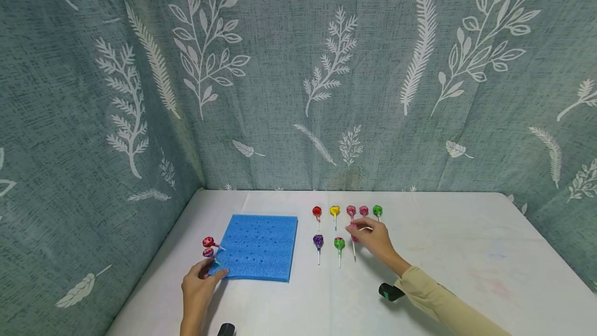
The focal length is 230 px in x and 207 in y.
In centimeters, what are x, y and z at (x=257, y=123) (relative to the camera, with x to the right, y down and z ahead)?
(-13.6, -13.8, 63.7)

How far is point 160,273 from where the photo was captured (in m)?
0.538

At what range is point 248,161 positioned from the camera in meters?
0.704

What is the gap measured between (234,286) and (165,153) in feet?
1.347

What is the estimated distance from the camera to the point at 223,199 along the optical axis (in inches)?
28.95

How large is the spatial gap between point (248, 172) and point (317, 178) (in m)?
0.226

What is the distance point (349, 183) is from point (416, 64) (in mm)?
400

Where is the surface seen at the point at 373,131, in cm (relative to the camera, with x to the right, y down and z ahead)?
(18.9, -11.5, 63.3)

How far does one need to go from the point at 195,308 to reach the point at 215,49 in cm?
61.0

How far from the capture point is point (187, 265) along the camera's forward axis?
1.800 ft

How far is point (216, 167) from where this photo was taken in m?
0.720

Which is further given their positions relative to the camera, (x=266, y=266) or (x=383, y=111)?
(x=383, y=111)

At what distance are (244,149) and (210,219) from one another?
0.831 feet

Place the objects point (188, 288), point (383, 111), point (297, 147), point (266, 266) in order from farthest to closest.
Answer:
point (297, 147) → point (383, 111) → point (266, 266) → point (188, 288)

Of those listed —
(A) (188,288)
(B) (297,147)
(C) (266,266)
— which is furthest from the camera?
(B) (297,147)

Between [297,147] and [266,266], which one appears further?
[297,147]

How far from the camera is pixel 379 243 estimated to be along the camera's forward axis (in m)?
0.475

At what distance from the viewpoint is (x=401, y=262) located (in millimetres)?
451

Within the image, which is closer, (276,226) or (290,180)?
(276,226)

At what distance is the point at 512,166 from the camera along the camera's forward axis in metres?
0.652

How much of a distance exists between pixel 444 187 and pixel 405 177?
130mm

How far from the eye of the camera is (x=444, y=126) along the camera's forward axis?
61.0cm

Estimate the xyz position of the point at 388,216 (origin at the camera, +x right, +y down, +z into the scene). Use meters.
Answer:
(0.234, 0.153, 0.644)
